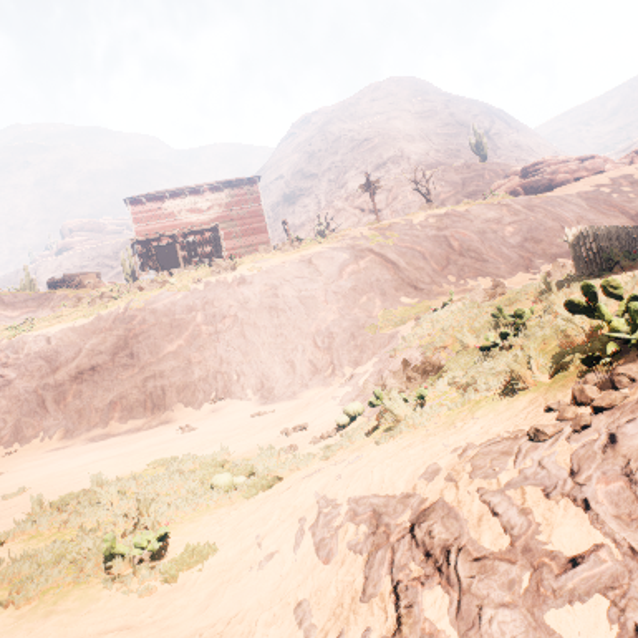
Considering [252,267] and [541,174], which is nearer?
[252,267]

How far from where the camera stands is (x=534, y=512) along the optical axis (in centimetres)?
335

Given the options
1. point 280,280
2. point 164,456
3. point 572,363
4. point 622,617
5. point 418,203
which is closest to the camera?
point 622,617

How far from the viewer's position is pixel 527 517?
11.0 ft

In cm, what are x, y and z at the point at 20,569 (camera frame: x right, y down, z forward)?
(-352, 292, 608)

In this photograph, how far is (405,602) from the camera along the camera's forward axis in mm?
3488

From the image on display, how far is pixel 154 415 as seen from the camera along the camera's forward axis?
19001mm

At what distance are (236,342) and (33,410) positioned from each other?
327 inches

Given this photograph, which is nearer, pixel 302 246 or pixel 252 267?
pixel 252 267

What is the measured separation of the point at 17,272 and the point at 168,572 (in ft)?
267

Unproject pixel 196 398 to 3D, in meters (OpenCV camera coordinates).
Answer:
(-4.56, 2.86, 19.27)

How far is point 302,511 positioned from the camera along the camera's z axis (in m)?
5.34

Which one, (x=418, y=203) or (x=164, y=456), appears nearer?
(x=164, y=456)

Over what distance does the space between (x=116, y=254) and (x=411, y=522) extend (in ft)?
232

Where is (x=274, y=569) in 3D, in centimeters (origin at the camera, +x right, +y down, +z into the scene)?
(-42, 218, 480)

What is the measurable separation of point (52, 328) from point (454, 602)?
23.1 metres

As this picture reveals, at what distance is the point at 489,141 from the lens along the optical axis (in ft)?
231

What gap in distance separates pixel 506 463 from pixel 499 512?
513mm

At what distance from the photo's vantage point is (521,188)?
3851 cm

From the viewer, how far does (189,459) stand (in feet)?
34.4

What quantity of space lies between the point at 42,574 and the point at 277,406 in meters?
11.1

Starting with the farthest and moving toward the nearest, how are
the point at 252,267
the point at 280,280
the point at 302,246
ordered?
the point at 302,246, the point at 252,267, the point at 280,280

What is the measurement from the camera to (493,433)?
4.52 m
